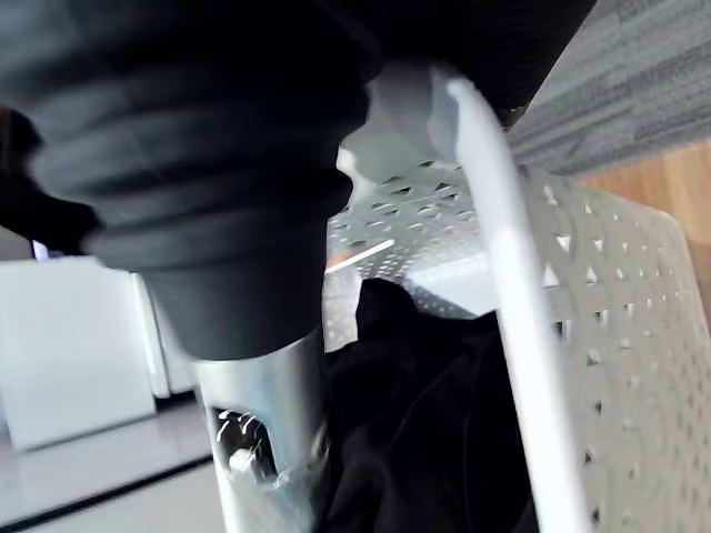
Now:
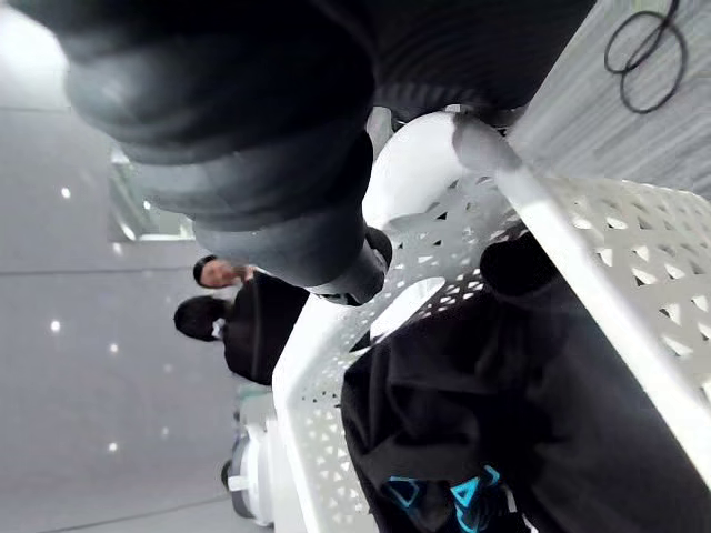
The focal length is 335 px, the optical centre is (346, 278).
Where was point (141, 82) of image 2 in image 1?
moved
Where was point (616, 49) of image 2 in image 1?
out of view
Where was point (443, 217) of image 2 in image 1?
moved
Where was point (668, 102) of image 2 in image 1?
out of view
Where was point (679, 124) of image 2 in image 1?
out of view
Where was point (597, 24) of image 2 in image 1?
out of view
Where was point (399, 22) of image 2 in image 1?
on the gripper
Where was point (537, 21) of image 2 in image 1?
on the gripper
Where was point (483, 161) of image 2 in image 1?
moved
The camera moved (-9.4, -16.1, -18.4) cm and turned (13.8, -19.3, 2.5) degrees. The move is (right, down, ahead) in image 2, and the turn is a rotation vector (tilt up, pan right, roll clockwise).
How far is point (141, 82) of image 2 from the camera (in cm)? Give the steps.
Match in image 1: it moved, so can't triangulate
Depth ≈ 3.8 cm
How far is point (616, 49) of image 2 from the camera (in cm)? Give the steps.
Match in image 1: out of view, so can't triangulate
Depth ≈ 70.7 cm
